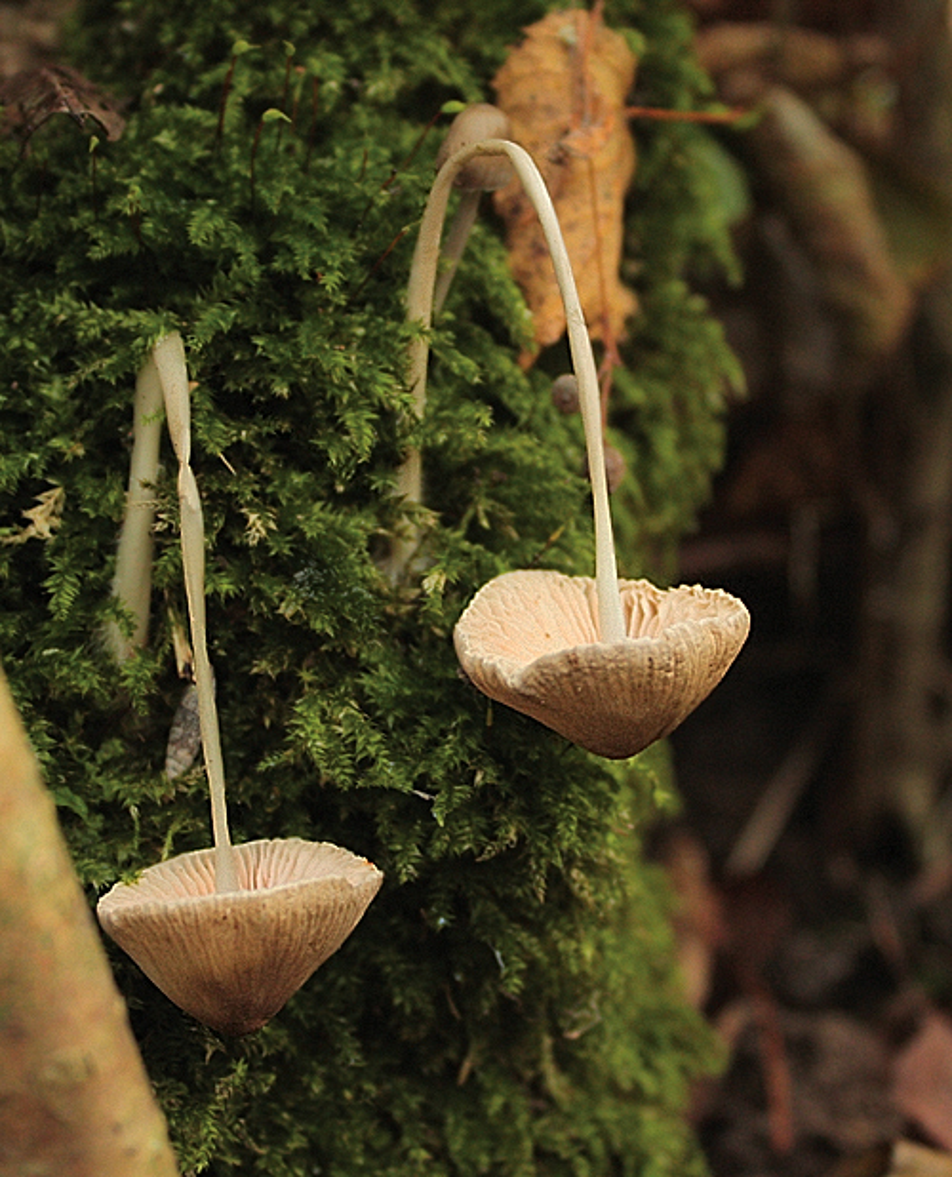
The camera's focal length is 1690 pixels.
the depth at the funnel-shaped mushroom cap at (x=587, y=671)? Roughly is fine. Reply in plain English.
It's about 15 centimeters away.
The white mushroom stem at (x=195, y=591) closer than 30 centimeters to the lens?
Yes.
From the camera's point of view, how much farther is the point at (x=385, y=1002) than the mushroom at (x=229, y=888)? Roughly is fine. Reply in plain English.
The point at (x=385, y=1002) is 3 centimeters farther back.
